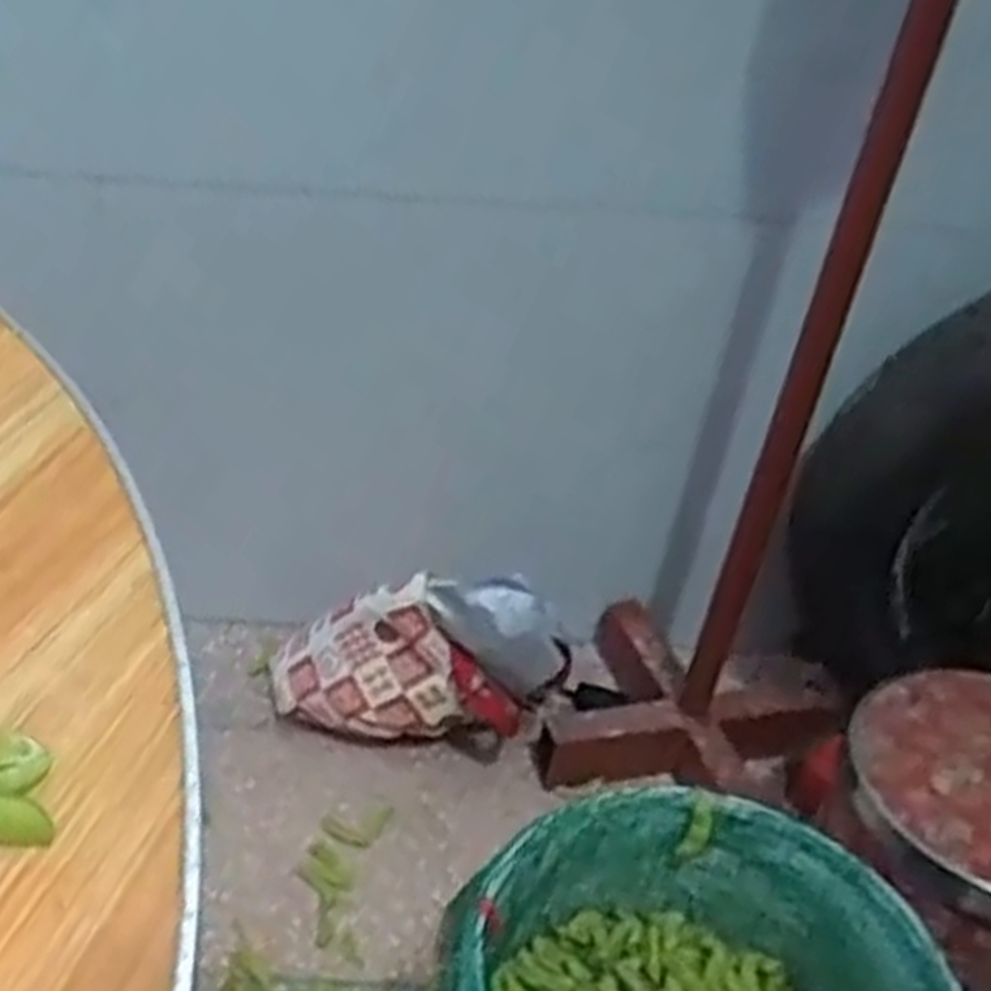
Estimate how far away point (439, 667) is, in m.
1.277
